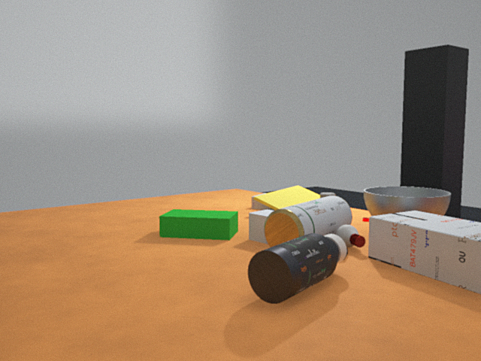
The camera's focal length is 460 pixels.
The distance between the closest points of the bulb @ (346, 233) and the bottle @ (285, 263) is 70 mm.
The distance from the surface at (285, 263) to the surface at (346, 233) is 198 mm.
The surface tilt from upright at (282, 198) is 70°.
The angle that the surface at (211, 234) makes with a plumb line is 0°.
